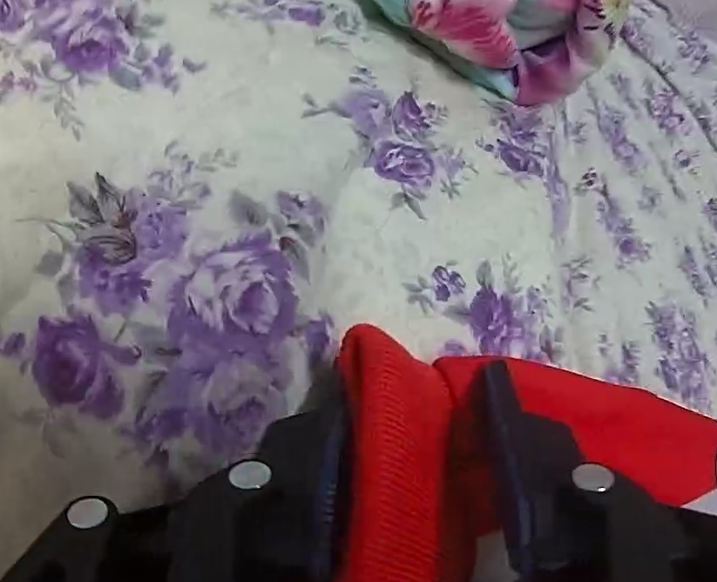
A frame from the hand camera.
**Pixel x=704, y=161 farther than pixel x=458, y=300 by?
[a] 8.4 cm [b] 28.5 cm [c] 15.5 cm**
b

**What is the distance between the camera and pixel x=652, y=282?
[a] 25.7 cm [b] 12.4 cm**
a

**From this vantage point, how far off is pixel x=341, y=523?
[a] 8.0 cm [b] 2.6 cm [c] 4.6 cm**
a

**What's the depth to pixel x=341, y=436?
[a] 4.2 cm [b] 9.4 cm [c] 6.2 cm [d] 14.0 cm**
b

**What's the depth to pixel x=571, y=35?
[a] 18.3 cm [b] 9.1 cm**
a

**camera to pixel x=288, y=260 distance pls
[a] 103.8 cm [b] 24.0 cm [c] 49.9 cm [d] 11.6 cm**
d

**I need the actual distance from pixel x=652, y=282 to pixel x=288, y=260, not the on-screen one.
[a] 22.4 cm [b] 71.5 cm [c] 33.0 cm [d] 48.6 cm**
a

